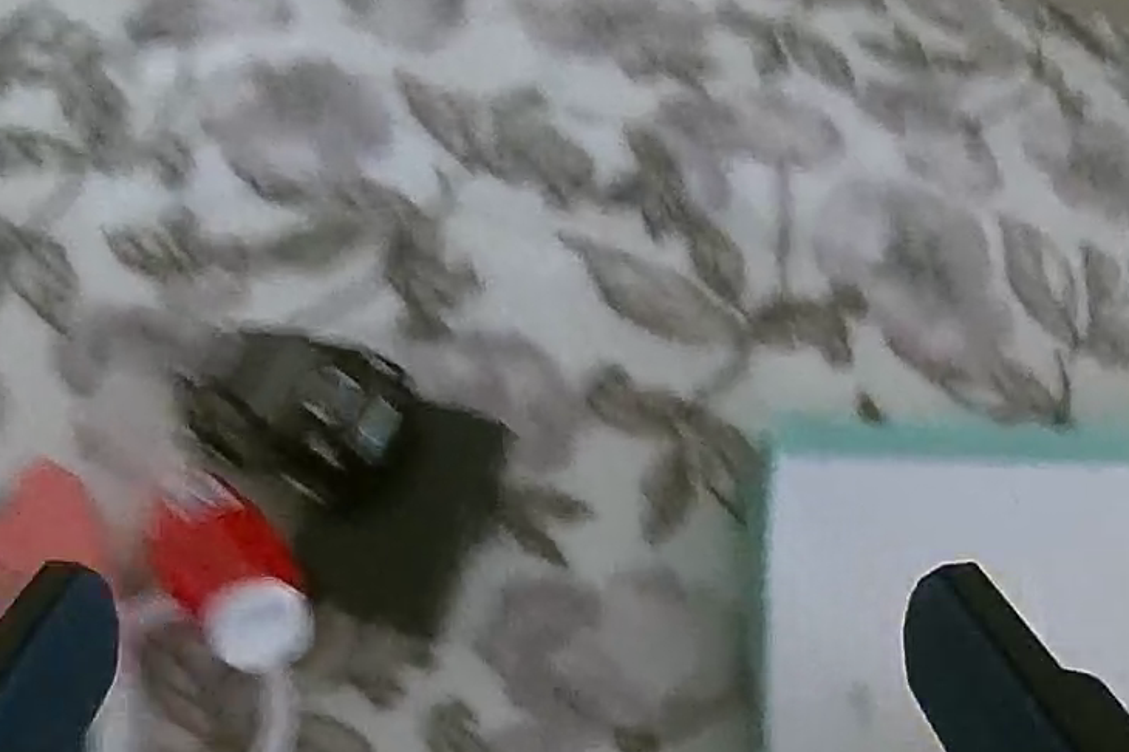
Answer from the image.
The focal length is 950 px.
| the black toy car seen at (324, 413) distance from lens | 20.4 cm |
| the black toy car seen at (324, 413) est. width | 3.2 cm |
